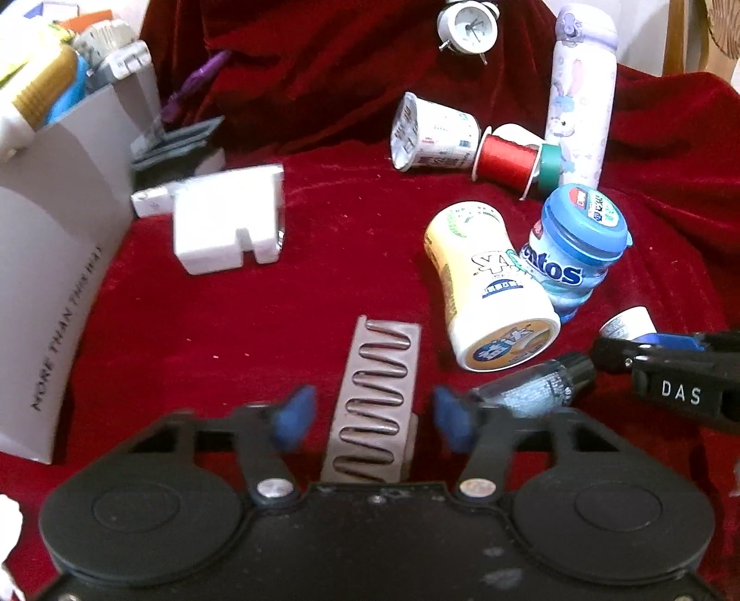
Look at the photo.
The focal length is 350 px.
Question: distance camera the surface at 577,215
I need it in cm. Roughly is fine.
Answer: ~14 centimeters

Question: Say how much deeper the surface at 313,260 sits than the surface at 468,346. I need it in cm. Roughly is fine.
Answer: ~7 centimeters

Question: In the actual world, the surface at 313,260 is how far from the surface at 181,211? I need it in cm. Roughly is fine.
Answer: ~9 centimeters

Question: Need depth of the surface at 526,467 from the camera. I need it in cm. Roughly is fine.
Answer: ~14 centimeters

